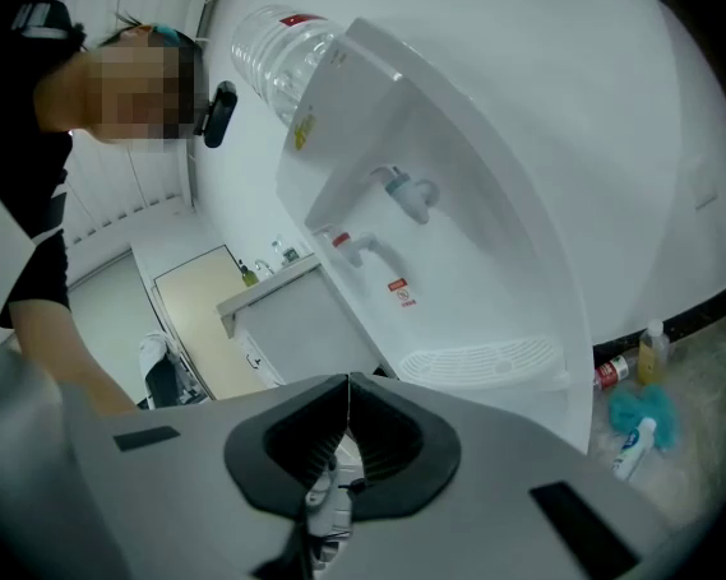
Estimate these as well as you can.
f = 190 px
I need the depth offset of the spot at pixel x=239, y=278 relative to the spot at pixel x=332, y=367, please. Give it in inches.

roughly 43.8 in

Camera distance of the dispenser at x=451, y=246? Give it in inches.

roughly 7.9 in

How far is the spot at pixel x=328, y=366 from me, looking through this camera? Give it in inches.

roughly 29.6 in

